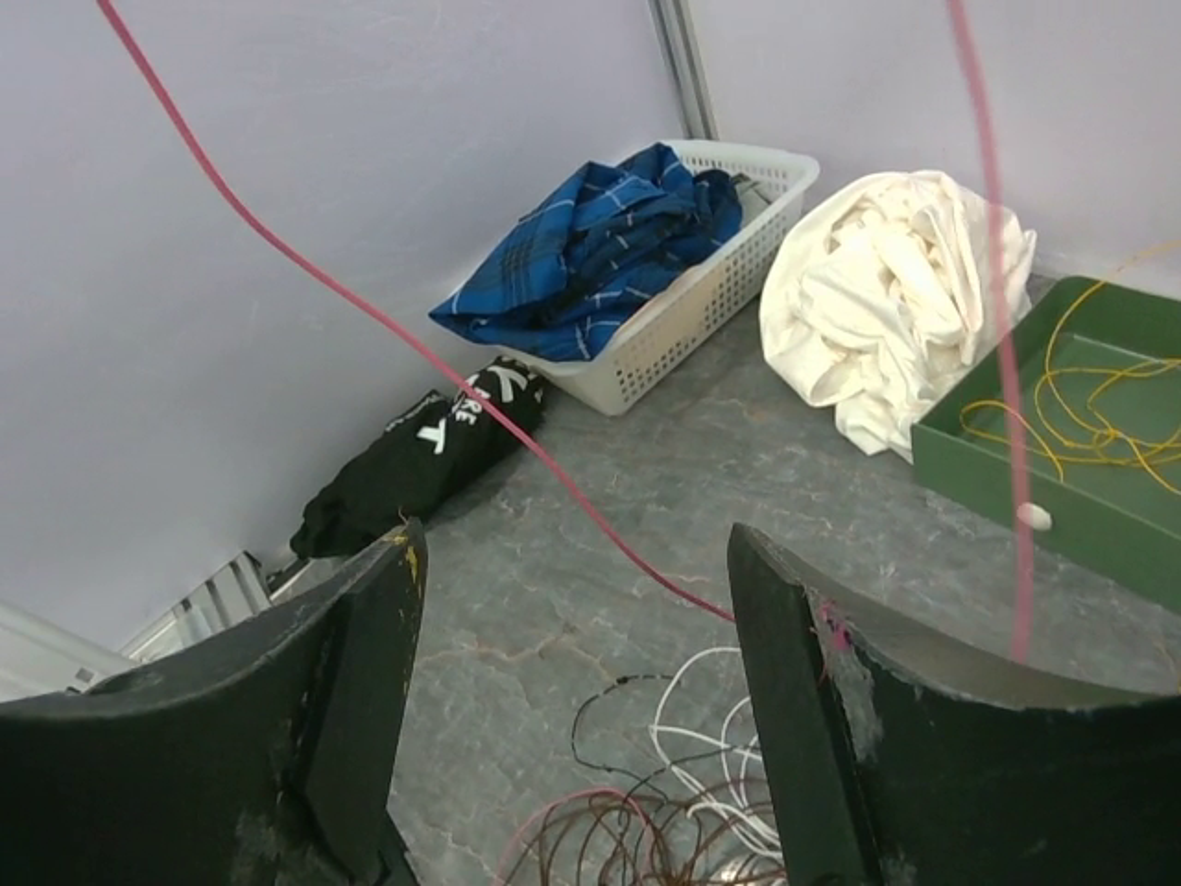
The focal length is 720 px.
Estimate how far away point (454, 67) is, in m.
0.701
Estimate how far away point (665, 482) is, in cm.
63.6
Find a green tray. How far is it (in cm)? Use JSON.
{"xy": [1117, 525], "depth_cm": 41.8}
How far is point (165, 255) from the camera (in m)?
0.620
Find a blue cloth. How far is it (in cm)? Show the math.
Position in the image: (620, 229)
Edge pixels: (542, 204), (635, 311)
Span in pixels = √((635 - 542)² + (311 - 204)²) = 142 px
Physical span ≈ 12.5 cm
Distance from the camera = focal length · physical span / span in pixels = 720 · 12.5 / 142 = 63.4 cm
